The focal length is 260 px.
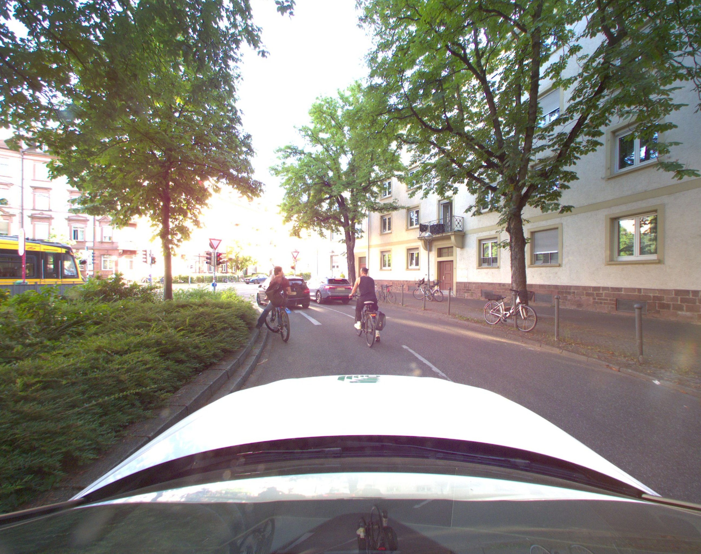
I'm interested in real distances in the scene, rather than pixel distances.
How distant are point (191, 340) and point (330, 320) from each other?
5.65 meters

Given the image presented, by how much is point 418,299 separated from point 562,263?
6.83 metres

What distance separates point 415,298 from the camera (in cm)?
1633

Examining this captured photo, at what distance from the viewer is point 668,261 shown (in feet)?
25.8

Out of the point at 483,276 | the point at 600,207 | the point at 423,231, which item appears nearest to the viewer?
the point at 600,207

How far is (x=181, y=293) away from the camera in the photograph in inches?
467

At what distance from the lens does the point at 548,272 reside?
11.4 meters

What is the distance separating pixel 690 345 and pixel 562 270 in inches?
243

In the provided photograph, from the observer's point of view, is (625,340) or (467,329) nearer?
(625,340)

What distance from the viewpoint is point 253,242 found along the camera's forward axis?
5018cm

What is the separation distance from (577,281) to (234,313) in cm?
1235

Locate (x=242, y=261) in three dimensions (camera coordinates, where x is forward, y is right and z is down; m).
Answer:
(48.83, -21.07, -2.57)

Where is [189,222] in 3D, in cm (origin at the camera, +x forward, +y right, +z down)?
(1003, -635, -198)

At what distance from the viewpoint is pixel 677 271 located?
7675 millimetres

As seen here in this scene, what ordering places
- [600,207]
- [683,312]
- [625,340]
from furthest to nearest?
1. [600,207]
2. [683,312]
3. [625,340]

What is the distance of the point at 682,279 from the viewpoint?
757 cm

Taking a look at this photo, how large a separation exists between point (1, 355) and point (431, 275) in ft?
58.8

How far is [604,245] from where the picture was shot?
9.50m

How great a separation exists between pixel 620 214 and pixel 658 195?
1.04m

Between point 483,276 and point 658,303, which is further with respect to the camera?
point 483,276

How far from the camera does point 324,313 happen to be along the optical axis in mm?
10818

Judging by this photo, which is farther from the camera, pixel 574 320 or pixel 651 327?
pixel 574 320

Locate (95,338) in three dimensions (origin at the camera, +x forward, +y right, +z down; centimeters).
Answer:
(354, -351, 84)
